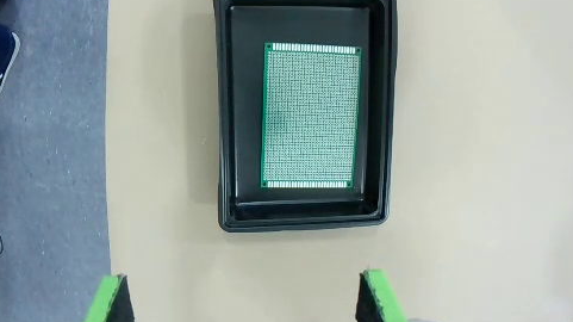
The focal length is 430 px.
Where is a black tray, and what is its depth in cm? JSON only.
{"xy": [256, 13], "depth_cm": 32.7}
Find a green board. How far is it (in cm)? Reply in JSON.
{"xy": [311, 84], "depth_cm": 34.2}
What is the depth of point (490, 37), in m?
0.34
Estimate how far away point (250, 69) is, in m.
0.34
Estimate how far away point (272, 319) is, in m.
0.39
